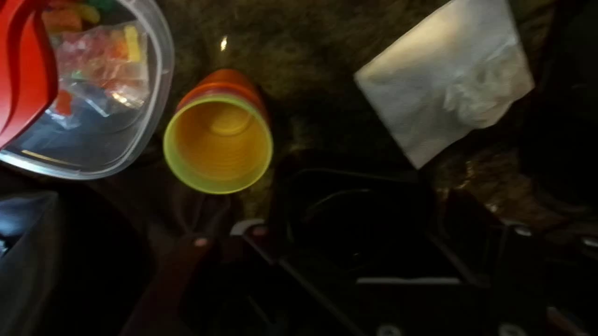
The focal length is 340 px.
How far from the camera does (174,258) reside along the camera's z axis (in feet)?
0.340

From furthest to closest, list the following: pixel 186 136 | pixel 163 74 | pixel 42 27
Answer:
pixel 186 136, pixel 163 74, pixel 42 27

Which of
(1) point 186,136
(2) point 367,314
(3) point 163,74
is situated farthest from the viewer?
(1) point 186,136

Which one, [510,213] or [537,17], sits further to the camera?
[510,213]

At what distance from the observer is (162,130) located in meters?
0.358

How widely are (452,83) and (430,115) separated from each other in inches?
1.63

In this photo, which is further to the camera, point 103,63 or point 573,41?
point 573,41

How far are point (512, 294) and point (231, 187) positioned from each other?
0.716 feet

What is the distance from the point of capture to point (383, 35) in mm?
340

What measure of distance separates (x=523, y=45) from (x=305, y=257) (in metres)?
0.387

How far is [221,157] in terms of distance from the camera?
0.299 metres

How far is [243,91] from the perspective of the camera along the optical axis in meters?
0.261

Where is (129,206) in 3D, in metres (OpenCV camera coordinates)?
(-0.187, 0.041, 0.374)

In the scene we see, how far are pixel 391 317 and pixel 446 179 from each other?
1.342 ft

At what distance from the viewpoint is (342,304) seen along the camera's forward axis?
0.077m

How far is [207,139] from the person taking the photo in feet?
1.002

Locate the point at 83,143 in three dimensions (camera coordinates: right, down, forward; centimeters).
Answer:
(-19.4, -2.4, 30.6)

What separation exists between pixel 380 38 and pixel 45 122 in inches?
12.58

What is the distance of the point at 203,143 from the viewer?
29.9 cm

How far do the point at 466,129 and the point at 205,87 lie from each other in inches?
12.08

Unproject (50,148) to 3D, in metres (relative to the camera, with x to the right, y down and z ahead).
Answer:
(-0.220, -0.018, 0.301)

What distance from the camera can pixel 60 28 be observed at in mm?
281

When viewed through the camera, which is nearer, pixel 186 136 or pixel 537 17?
pixel 186 136
